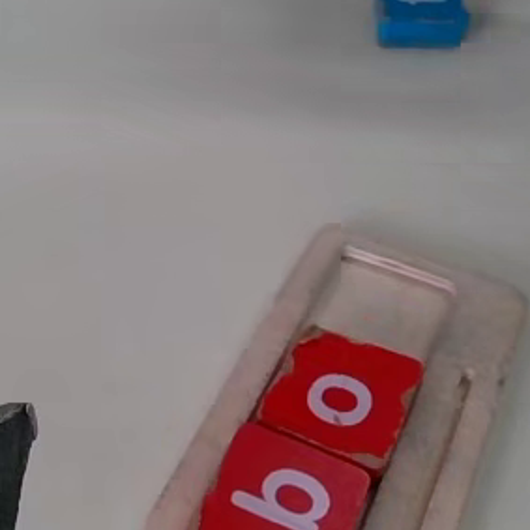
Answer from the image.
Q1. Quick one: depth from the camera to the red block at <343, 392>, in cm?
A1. Roughly 17 cm

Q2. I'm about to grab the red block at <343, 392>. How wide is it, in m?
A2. Roughly 0.03 m

